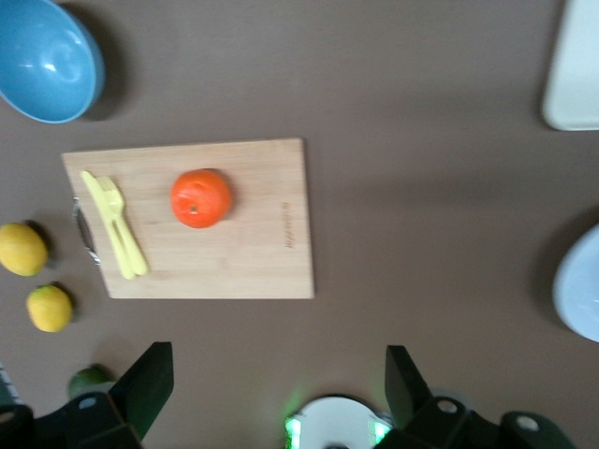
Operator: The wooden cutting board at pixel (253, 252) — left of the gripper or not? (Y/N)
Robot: Y.
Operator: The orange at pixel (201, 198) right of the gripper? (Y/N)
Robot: N.
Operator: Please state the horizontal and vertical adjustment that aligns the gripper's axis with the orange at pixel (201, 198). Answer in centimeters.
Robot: 11.3 cm left, 7.4 cm up.
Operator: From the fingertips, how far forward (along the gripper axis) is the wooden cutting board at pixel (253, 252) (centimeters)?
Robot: Around 36.6 cm.
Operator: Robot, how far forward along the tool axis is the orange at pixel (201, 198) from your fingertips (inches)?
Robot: Around 11.2 in.
